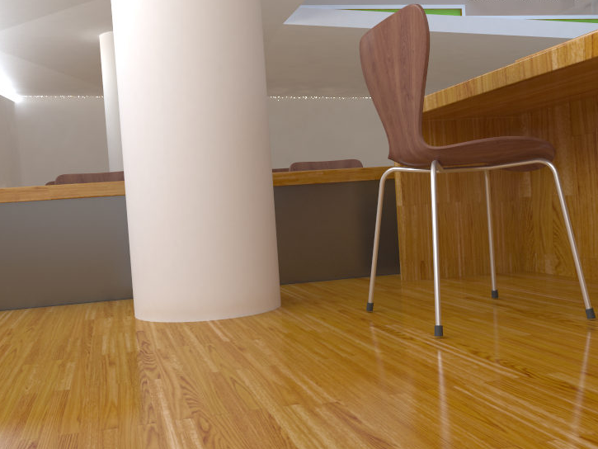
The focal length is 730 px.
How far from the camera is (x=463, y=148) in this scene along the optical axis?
1558 mm

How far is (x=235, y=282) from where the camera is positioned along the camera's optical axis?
6.43 ft

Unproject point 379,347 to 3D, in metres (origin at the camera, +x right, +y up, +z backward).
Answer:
(0.16, -0.24, -1.46)

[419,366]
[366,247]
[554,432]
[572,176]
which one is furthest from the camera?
[366,247]

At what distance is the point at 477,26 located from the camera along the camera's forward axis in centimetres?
965

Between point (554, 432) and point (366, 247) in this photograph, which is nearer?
point (554, 432)

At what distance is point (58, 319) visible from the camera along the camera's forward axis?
2148 mm

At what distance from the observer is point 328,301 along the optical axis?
2.15 m

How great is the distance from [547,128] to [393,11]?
764cm

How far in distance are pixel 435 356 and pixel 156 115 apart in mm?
1007

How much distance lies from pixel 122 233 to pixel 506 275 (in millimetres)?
1333

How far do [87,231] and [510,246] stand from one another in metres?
1.49

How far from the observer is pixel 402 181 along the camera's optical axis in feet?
8.29

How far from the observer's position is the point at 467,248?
8.50 ft

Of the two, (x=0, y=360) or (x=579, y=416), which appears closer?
(x=579, y=416)

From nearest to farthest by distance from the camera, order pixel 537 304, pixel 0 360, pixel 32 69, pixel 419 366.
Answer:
pixel 419 366, pixel 0 360, pixel 537 304, pixel 32 69

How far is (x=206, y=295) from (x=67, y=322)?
45cm

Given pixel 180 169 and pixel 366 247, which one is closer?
pixel 180 169

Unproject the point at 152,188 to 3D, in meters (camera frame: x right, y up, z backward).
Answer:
(-0.39, 0.10, -1.95)

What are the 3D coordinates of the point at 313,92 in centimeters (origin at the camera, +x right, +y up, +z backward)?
(26, 243, -1357)

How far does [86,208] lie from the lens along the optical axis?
250 cm

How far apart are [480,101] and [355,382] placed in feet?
3.94

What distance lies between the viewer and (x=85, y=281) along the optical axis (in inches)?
98.6
